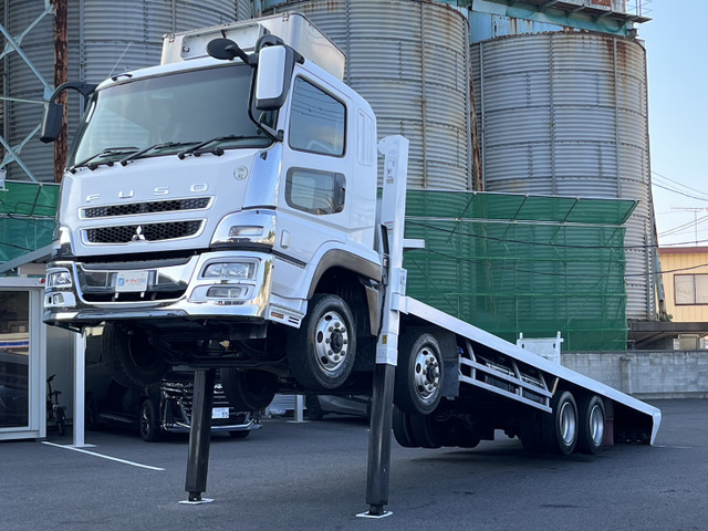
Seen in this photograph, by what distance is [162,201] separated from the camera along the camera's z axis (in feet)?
25.1

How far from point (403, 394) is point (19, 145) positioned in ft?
67.3

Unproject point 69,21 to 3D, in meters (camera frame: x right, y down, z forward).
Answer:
(-8.05, -6.90, 27.45)

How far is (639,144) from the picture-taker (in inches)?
1580

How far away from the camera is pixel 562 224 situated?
104ft

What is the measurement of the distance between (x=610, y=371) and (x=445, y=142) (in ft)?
31.4

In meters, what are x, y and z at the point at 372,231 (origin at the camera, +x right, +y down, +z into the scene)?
(0.17, -0.31, 8.91)

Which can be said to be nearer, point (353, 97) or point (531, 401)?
point (353, 97)

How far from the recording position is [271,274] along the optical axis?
733 centimetres

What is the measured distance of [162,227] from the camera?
298 inches

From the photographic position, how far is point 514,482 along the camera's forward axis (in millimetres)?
11070

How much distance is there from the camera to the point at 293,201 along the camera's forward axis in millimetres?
7711

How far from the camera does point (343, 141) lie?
27.5ft

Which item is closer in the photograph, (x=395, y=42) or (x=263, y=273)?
(x=263, y=273)

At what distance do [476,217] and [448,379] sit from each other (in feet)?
67.1

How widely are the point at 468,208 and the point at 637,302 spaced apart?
12825 mm

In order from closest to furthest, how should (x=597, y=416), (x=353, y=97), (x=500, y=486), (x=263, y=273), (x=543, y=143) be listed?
1. (x=263, y=273)
2. (x=353, y=97)
3. (x=500, y=486)
4. (x=597, y=416)
5. (x=543, y=143)

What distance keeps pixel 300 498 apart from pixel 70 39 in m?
20.8

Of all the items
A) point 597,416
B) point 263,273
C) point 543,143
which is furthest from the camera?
point 543,143

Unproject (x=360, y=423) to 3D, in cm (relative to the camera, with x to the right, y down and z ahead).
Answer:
(13, 347, 2136)

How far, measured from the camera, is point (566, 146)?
126 ft

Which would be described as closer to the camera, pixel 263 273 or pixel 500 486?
pixel 263 273

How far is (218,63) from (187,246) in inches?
63.5
